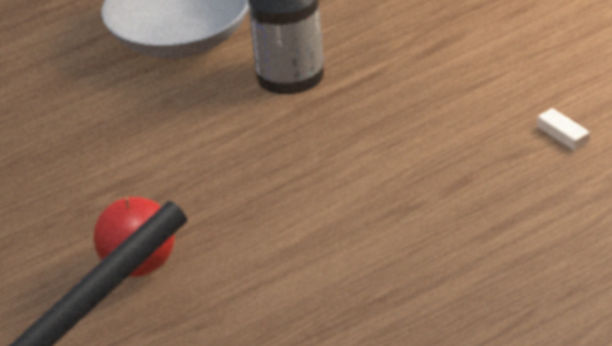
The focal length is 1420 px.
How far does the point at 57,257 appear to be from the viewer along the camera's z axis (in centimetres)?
121.5

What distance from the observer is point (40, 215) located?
1.260m

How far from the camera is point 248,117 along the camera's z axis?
1353 mm

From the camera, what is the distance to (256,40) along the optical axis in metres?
1.352

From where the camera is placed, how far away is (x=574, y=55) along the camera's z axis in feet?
4.568

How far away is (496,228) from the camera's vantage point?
3.962 ft

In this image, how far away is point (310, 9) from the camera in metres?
1.328
